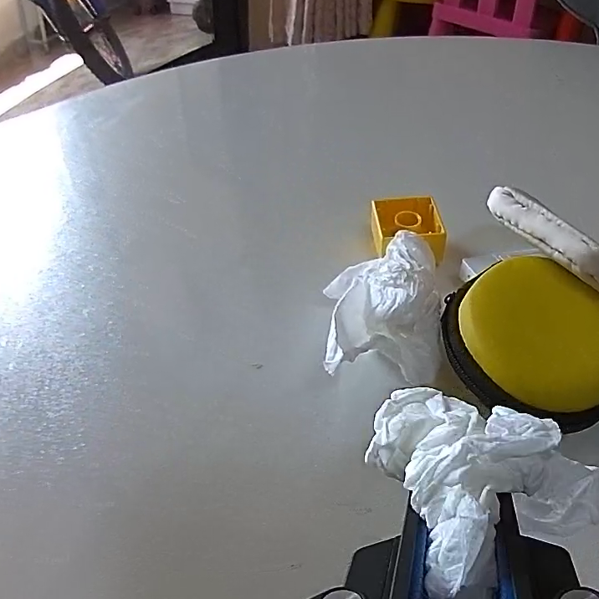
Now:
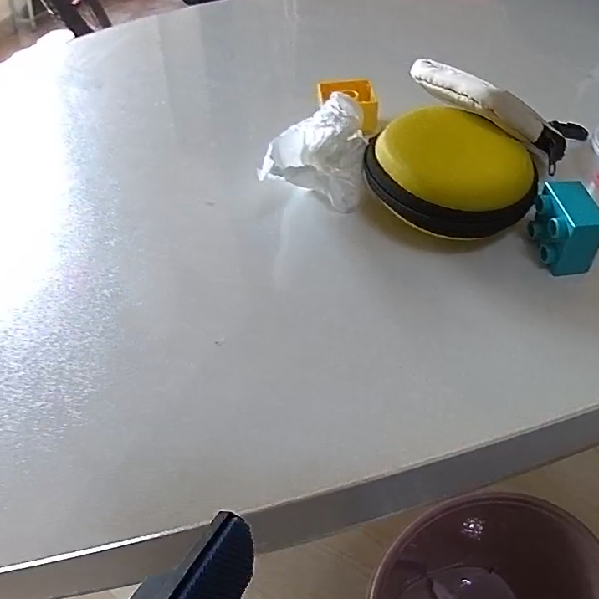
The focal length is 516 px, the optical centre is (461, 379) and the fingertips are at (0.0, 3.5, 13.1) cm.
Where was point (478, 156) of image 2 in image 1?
[574, 336]
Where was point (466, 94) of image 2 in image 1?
[561, 251]
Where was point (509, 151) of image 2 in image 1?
out of view
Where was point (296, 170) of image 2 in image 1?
[363, 346]
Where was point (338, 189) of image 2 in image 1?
[411, 360]
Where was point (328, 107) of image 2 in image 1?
[395, 253]
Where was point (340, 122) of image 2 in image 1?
[414, 282]
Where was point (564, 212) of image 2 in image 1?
out of view
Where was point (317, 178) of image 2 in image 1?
[386, 347]
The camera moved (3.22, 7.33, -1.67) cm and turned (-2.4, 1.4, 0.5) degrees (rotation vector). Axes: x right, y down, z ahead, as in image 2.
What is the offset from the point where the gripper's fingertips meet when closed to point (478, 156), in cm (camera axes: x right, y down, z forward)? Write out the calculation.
Match in image 1: (574, 336)
Lens distortion: too large to triangulate
Depth by eye ≈ 21.4 cm
Right of the camera ≈ 0.8 cm
Down from the camera ≈ -9.9 cm
Offset = (right, down, depth) − fingertips = (0.8, -9.9, 21.4) − (0.0, 3.5, 13.1) = (0.8, -13.4, 8.3) cm
Would closing now pinch that exact spot? no
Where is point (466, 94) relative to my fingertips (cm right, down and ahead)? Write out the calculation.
Match in image 1: (561, 251)
Lens distortion: too large to triangulate
Depth by eye ≈ 21.4 cm
Right of the camera ≈ 0.2 cm
Down from the camera ≈ -13.3 cm
Offset = (right, down, depth) − fingertips = (0.2, -13.3, 21.4) − (0.0, 3.5, 13.1) = (0.2, -16.8, 8.3) cm
Would closing now pinch that exact spot? no
